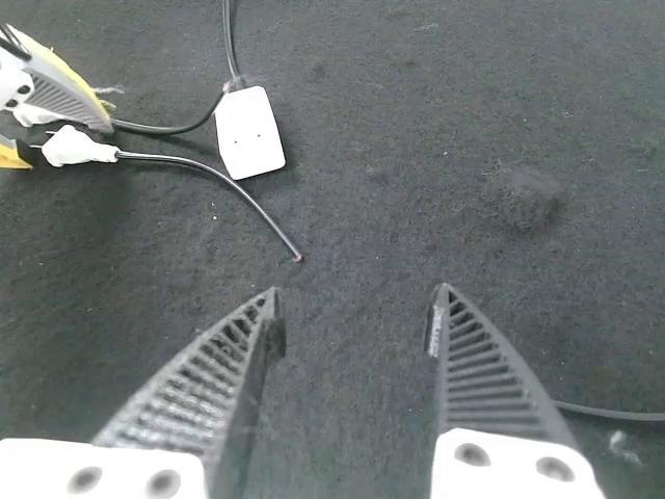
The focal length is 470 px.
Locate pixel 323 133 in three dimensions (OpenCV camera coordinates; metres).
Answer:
(-0.001, -0.059, 0.255)

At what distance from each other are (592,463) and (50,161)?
0.29 meters

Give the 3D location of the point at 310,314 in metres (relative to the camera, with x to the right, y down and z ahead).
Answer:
(-0.007, 0.031, 0.203)

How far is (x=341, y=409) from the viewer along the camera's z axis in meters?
0.18

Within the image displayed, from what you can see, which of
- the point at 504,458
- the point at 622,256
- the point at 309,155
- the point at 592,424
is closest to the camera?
the point at 504,458

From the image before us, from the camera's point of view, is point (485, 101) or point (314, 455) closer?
point (314, 455)

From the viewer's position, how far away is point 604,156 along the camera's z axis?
0.733 ft

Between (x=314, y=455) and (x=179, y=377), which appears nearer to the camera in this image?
(x=179, y=377)

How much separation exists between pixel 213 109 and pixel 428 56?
0.422 feet

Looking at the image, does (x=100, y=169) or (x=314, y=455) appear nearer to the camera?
(x=314, y=455)

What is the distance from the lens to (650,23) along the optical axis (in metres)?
0.26

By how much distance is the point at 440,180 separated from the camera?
22.9 centimetres

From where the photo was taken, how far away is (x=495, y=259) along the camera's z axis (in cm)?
20.5

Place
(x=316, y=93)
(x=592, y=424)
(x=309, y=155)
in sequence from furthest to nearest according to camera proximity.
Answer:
(x=316, y=93), (x=309, y=155), (x=592, y=424)

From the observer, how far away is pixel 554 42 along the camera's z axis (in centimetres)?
26.6

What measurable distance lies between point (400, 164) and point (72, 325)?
6.79 inches

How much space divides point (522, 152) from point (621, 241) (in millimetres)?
61

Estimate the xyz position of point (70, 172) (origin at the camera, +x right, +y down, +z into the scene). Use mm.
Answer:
(-143, -40, 264)

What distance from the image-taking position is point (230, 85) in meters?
0.28

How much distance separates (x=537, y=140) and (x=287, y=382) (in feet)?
0.54

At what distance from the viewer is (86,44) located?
1.068 ft

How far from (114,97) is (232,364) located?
0.25 metres

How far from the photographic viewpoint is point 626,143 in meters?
0.23
